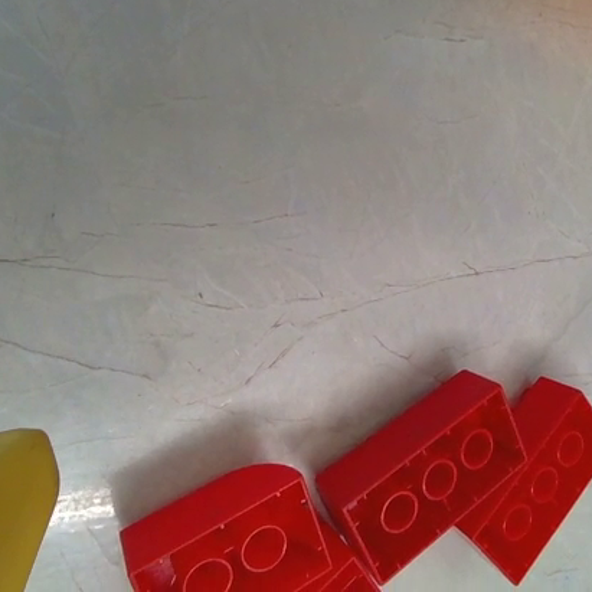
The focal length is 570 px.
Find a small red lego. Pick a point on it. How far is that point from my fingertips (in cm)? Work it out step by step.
Where the fingertips would meet: pixel (339, 462), depth: about 9.3 cm
Small red lego: pixel (568, 441), depth: about 19.9 cm
Ahead = object depth - fingertip depth = 19.9 - 9.3 = 10.6 cm
Right of the fingertips: about 8.2 cm
Down from the fingertips: about 3.3 cm
Total distance = sqrt(ahead^2 + right^2 + down^2) = sqrt(10.6^2 + 8.2^2 + 3.3^2) = 13.8 cm
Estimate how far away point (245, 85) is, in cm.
15.9
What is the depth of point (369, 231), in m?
0.180
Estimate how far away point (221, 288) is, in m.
0.160
